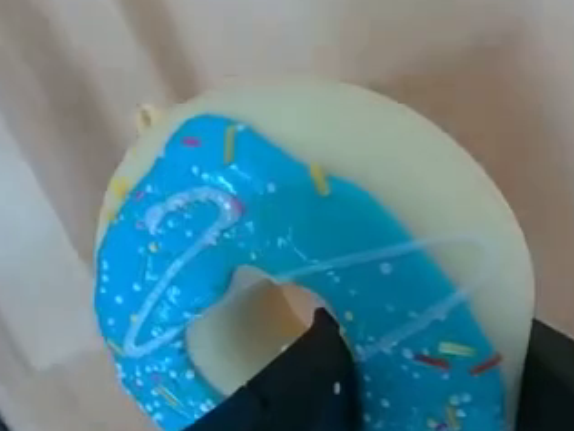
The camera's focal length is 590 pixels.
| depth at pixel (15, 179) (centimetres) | 15.4 |
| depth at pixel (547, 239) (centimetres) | 12.4 |
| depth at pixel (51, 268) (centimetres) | 15.9 |
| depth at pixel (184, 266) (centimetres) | 9.0 |
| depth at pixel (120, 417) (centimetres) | 16.7 |
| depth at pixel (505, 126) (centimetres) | 12.0 |
